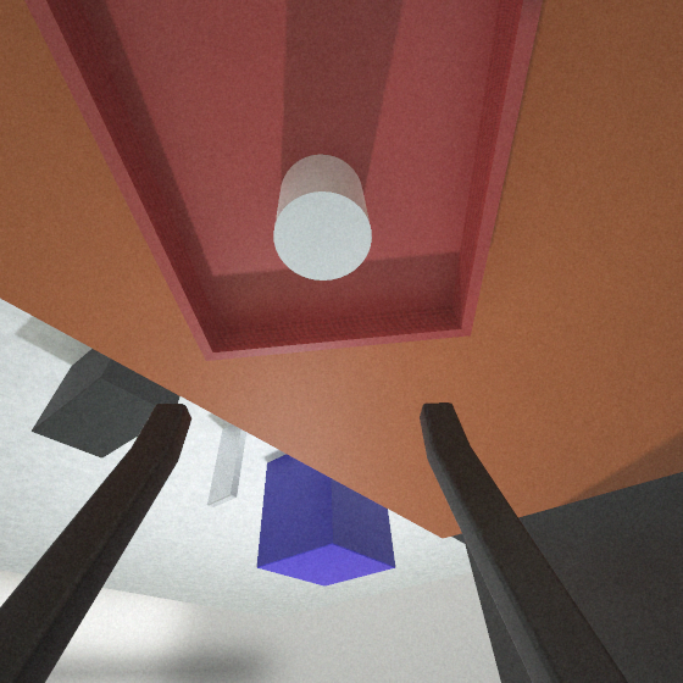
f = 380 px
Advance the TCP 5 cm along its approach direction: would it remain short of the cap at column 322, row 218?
nope
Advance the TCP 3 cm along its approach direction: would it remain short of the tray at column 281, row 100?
yep
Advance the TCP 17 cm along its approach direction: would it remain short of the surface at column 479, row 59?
nope
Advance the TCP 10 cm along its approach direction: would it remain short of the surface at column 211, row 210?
nope
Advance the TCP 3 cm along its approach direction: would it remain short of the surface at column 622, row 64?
yep
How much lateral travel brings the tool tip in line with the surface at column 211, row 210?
left by 3.8 cm
